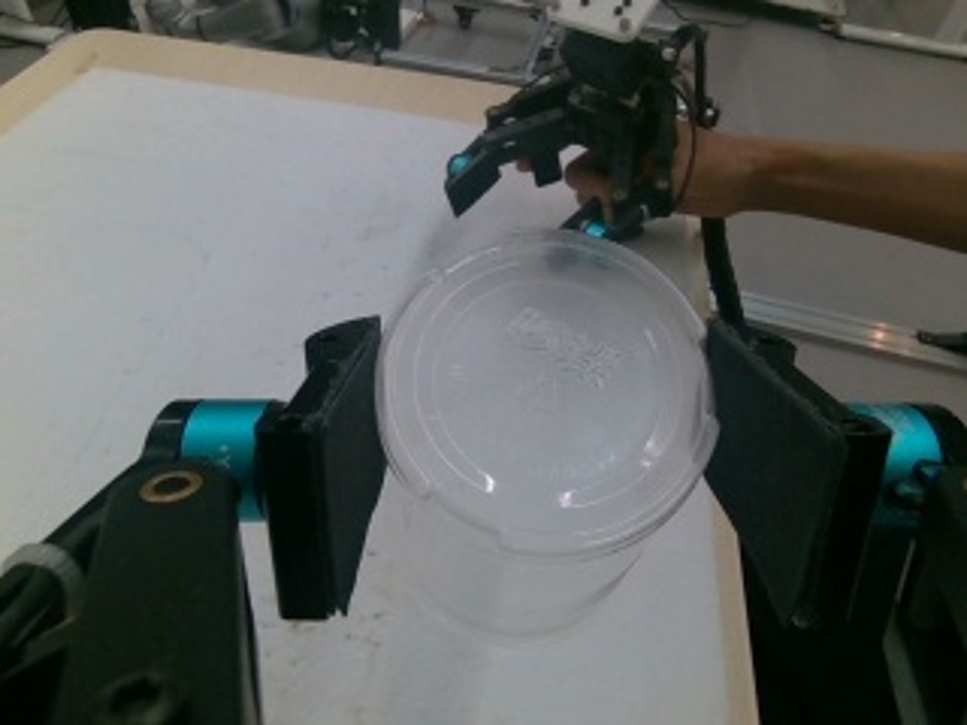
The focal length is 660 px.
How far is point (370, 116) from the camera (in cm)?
54.1
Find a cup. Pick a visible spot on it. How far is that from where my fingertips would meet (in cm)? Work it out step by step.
Where the fingertips would meet: pixel (539, 406), depth ≈ 11.4 cm
Cup: pixel (545, 364), depth ≈ 10.6 cm
Ahead = object depth − fingertip depth = 10.6 − 11.4 = -0.8 cm
Right of the fingertips ≈ 0.0 cm
Down from the fingertips ≈ -0.7 cm
Straight-line distance = √(ahead² + right² + down²) = √((-0.8)² + 0.0² + (-0.7)²) = 1.1 cm
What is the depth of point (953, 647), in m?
0.069
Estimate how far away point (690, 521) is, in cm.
31.5
